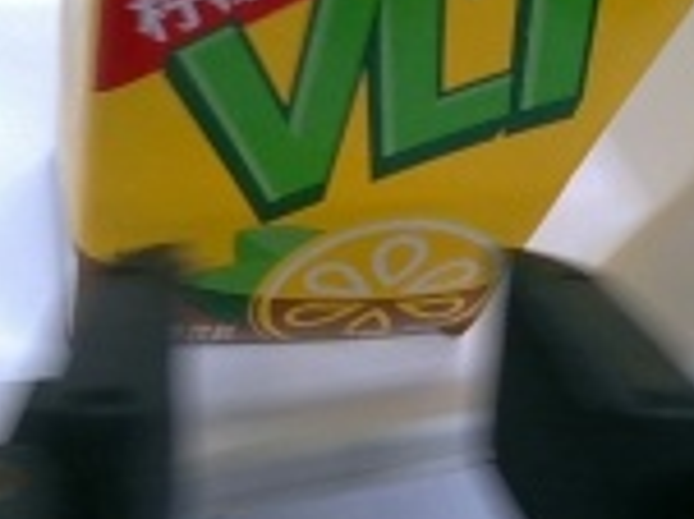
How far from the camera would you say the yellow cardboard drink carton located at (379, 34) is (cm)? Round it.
About 9 cm
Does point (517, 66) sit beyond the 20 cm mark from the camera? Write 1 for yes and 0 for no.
0
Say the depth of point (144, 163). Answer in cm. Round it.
About 10 cm
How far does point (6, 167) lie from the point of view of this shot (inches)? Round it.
About 6 in
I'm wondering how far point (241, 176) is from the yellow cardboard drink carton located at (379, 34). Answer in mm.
About 20 mm
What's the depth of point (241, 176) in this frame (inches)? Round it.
About 4 in
